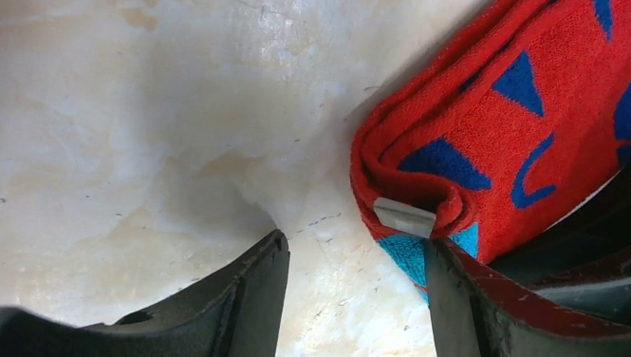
[request] Give me the range from the camera to point <279, 303>.
A) 10.8 inches
B) 2.5 inches
C) 5.2 inches
[reply] C)
[request] Give me the range from the camera to point <576, 63>.
A) 12.5 inches
B) 6.2 inches
[reply] B)
[request] Give me the range from the camera to point <610, 272>.
A) 6.5 inches
B) 4.5 inches
[reply] A)
[request] Give me the range from the camera to point <433, 102>.
A) 11.1 inches
B) 2.9 inches
C) 5.6 inches
[reply] C)
